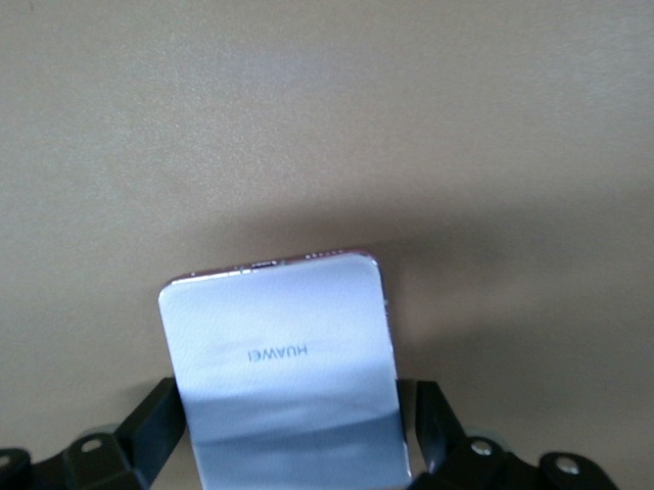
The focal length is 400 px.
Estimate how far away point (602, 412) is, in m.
0.153
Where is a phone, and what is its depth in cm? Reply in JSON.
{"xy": [280, 346], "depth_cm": 12.6}
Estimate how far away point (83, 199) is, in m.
0.141
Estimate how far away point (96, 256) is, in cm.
14.4
